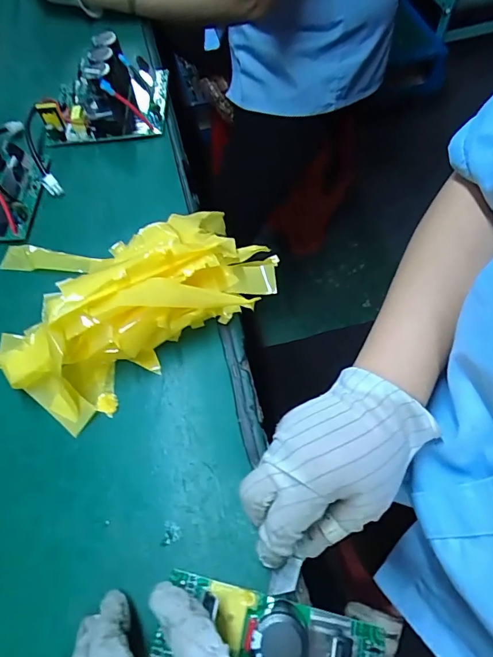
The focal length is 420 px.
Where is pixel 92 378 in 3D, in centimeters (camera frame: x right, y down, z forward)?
(-13.0, 4.3, 36.0)

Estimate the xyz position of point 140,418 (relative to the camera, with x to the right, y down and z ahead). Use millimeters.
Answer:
(-84, 71, 337)

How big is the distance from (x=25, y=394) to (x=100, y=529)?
0.411ft

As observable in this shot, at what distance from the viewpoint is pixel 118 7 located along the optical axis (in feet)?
1.976

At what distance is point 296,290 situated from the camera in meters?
1.255

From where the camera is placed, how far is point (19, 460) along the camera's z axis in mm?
324

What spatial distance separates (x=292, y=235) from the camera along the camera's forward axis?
1.268 meters

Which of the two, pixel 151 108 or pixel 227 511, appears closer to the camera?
pixel 227 511

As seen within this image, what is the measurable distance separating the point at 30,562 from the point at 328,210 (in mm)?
1187

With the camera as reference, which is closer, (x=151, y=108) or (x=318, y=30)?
(x=151, y=108)

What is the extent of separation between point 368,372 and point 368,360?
1.5 centimetres

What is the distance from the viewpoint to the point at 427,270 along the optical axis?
1.050 ft

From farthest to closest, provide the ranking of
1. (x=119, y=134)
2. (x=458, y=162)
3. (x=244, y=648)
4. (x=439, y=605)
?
(x=119, y=134), (x=439, y=605), (x=458, y=162), (x=244, y=648)

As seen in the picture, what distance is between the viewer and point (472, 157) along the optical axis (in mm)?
298

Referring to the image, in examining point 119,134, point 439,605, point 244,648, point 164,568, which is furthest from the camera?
point 119,134

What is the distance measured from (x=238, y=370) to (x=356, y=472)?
0.135 meters

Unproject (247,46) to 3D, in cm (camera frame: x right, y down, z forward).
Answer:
(0.3, -51.7, 77.7)

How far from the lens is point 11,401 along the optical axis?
345 millimetres

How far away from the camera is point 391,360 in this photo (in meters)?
0.288

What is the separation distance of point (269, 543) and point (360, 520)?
0.058 meters

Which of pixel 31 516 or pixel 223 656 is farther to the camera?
pixel 31 516

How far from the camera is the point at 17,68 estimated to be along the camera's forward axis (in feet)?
1.842

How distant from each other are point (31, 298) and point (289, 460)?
283mm
